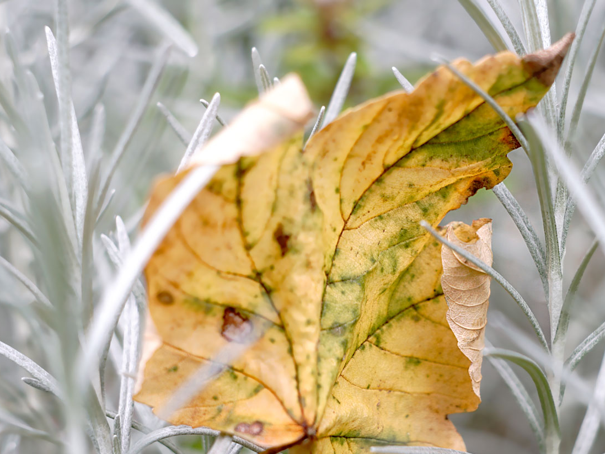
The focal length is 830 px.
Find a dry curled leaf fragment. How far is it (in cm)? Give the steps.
Position in the image: (336, 280)
Edges: (235, 433), (498, 54)
Size in the image = √((498 − 235)² + (433 − 54)²) = 461 px
True size ≈ 6.8 cm
Depth = focal length × true size ÷ size in the image = 830 × 6.8 ÷ 461 = 12.2 cm
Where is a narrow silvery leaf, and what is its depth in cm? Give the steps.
Position in the image: (341, 89)
Edges: (324, 127), (355, 53)
Size in the image = √((355 − 324)² + (127 − 53)²) = 80 px
True size ≈ 1.4 cm
Depth = focal length × true size ÷ size in the image = 830 × 1.4 ÷ 80 = 14.5 cm
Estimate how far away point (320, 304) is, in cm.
12.5
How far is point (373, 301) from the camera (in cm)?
13.2
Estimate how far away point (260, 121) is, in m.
0.104
